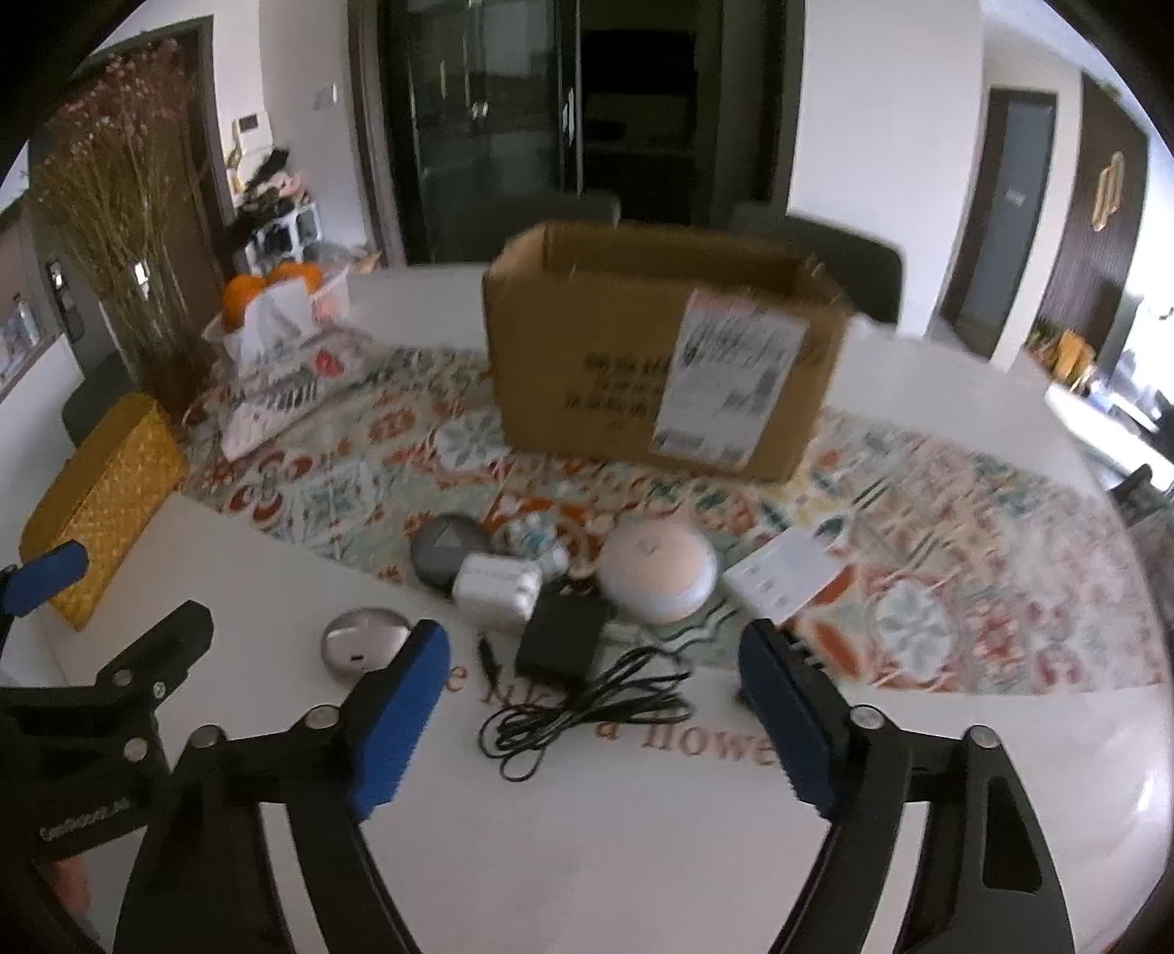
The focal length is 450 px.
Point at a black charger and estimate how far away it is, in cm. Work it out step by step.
Location: (562, 635)
Edges: (529, 621), (601, 643)
Size in the image = √((601 - 529)² + (643 - 621)²) = 75 px
Real size ≈ 4.1 cm
Depth = focal length · real size / size in the image = 450 · 4.1 / 75 = 24.6 cm
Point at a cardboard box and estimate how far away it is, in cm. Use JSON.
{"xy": [660, 361], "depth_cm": 28.1}
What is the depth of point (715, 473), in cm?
34.6
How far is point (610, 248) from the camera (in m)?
0.35
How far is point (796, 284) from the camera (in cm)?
32.9
